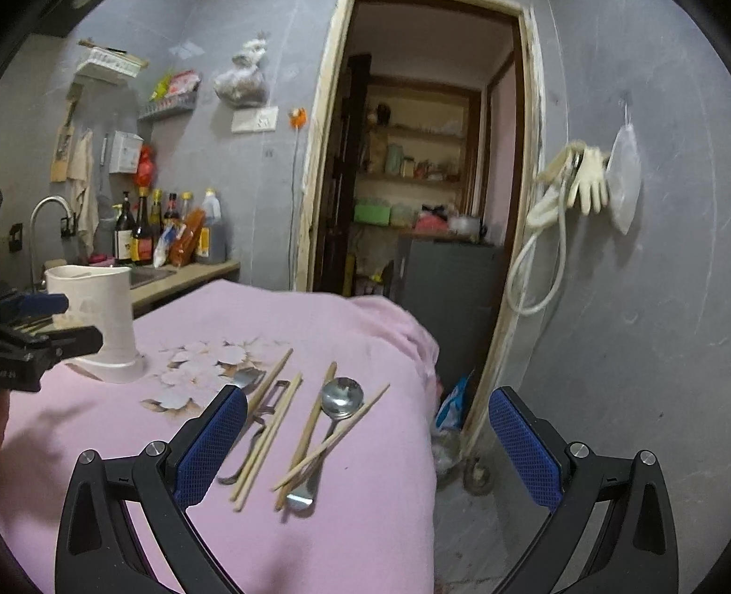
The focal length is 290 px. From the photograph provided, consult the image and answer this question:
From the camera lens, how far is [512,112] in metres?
1.22

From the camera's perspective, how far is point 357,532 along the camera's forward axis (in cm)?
14.7

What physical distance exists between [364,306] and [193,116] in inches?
39.59

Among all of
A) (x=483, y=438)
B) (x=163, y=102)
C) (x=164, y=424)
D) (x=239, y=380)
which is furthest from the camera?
(x=483, y=438)

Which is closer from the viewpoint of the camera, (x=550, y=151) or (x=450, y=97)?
(x=550, y=151)

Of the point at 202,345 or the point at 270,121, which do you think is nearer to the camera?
the point at 202,345

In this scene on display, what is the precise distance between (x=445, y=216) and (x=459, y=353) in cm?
104.1

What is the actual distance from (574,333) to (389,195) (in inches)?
68.51

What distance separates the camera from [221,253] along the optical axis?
87.6 centimetres

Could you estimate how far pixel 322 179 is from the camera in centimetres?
89.3

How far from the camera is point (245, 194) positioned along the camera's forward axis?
0.87 meters

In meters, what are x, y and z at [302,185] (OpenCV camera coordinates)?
(-0.201, -0.358, 0.858)

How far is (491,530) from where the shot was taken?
69.9cm

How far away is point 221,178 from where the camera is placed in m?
0.86

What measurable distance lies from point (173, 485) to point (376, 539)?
15.6 centimetres

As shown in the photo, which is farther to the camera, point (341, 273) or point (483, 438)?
point (341, 273)

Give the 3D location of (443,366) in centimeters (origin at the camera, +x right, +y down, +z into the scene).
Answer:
(37.9, 33.9, 134.3)

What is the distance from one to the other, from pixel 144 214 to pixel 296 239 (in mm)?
562

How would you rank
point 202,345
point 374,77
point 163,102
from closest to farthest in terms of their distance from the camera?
point 202,345 < point 163,102 < point 374,77

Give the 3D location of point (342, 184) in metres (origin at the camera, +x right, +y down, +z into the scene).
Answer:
(-0.141, -0.681, 1.644)

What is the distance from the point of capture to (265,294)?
1.960 ft

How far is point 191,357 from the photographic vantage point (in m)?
0.33

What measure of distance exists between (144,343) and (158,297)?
272 millimetres
